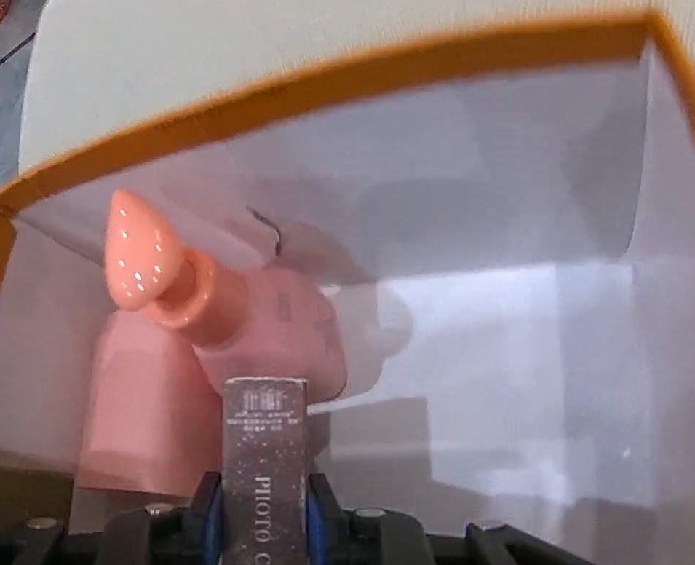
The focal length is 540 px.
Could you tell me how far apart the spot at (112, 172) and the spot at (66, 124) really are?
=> 14.9 cm
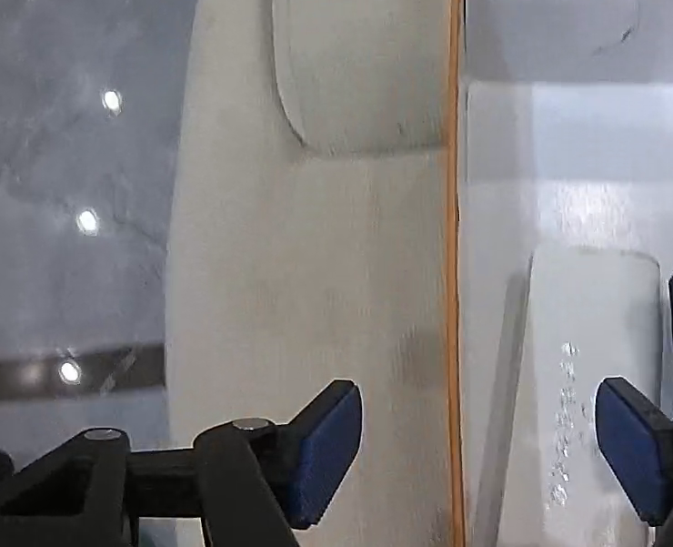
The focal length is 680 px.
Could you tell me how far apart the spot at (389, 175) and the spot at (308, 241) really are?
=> 5.4 cm
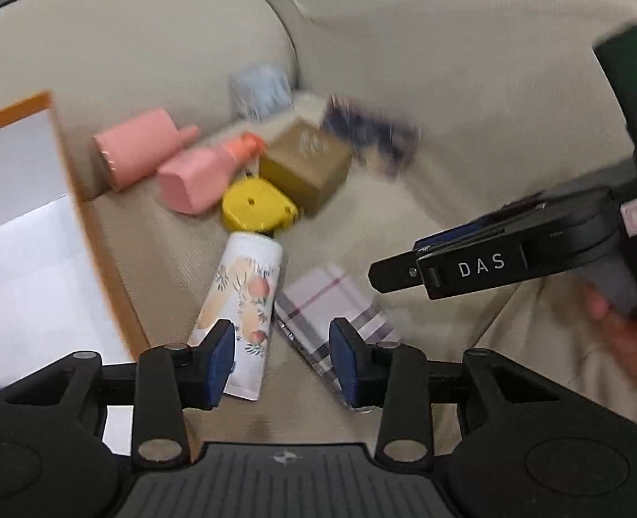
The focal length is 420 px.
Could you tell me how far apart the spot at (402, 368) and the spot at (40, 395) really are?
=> 8.3 cm
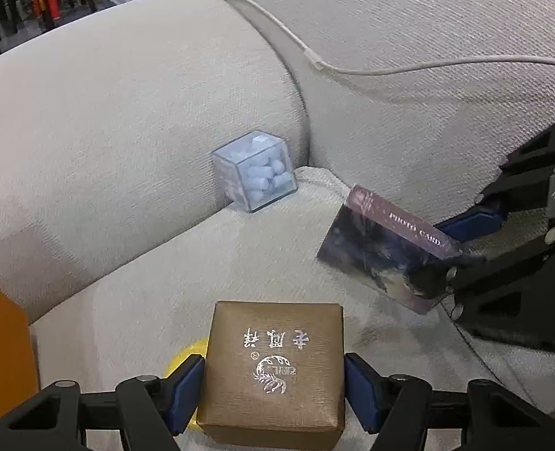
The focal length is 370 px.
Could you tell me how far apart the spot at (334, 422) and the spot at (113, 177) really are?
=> 23.0 cm
